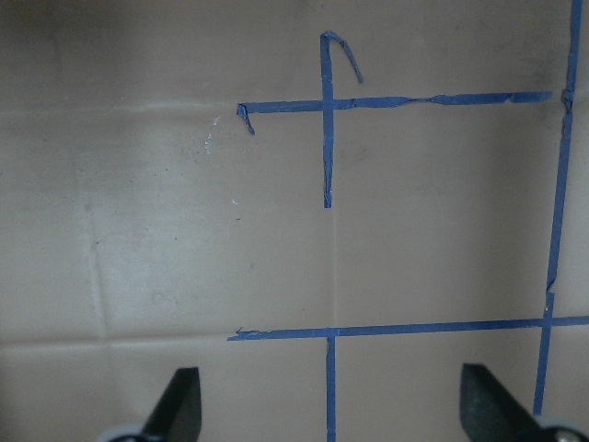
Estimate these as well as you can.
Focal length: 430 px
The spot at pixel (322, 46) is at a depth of 40.6 centimetres.
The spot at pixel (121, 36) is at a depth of 40.1 centimetres.
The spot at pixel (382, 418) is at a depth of 50.0 centimetres.
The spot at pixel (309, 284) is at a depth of 46.0 centimetres.
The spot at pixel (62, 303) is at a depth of 45.9 centimetres.
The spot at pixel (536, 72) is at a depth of 41.5 centimetres.
